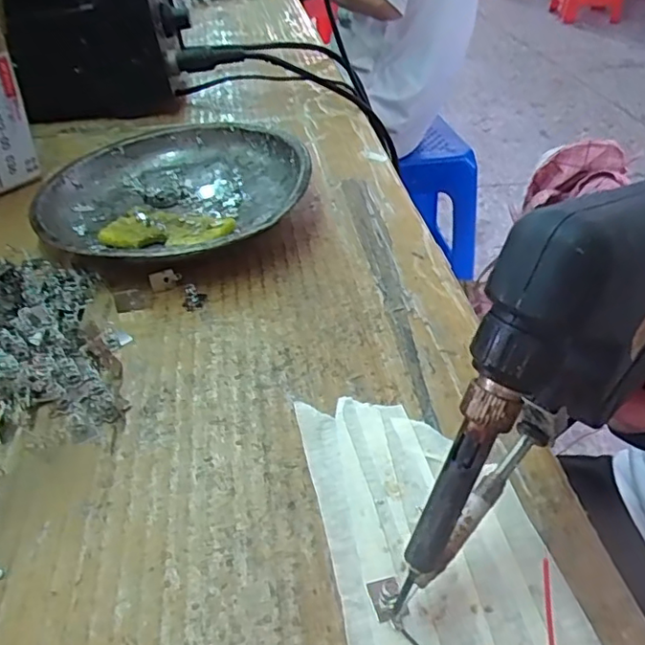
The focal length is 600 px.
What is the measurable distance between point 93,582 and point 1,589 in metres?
0.026

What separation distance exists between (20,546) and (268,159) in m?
0.247

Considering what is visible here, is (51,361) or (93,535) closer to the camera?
(93,535)

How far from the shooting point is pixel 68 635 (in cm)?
16.2

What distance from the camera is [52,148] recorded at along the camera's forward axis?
0.407m

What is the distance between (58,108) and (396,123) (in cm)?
68.6

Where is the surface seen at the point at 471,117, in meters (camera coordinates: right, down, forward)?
(0.633, -0.873, 2.545)

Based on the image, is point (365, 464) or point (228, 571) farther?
point (365, 464)

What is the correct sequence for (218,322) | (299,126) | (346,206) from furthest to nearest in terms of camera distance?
(299,126) → (346,206) → (218,322)

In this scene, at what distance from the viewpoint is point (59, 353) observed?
243 mm

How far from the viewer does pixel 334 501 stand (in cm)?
19.2

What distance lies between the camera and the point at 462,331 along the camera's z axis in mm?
255

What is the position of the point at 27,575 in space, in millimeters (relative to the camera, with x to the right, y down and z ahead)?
(-86, 74, 175)

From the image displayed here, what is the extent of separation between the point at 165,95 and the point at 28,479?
326mm

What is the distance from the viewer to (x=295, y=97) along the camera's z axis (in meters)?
0.472

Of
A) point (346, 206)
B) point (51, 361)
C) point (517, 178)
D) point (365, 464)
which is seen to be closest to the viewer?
point (365, 464)

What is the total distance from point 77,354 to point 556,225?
0.632 feet

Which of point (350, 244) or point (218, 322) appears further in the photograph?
point (350, 244)

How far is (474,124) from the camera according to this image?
2.480 meters

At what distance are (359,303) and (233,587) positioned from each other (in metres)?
0.138

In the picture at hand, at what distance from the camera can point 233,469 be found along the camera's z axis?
0.203 m

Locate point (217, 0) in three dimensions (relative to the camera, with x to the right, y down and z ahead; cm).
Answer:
(-12.6, -38.7, 72.0)

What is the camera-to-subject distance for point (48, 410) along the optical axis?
22.3cm
